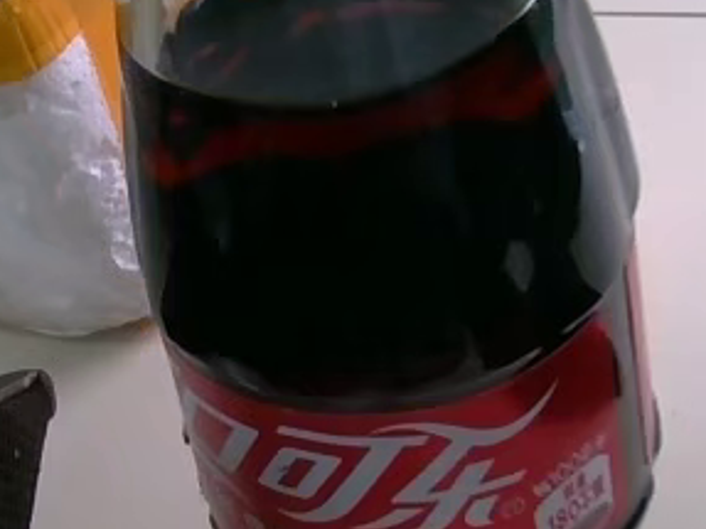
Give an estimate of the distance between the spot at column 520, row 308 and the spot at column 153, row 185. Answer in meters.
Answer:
0.034 meters
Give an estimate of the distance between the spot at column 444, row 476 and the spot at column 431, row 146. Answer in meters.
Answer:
0.032 meters
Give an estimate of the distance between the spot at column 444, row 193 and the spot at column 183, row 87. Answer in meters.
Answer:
0.023 meters
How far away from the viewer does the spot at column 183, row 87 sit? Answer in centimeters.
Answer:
8.1 centimeters
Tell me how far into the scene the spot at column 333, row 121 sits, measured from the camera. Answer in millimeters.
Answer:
78 millimeters
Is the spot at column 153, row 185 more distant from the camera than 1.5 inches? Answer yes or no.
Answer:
yes
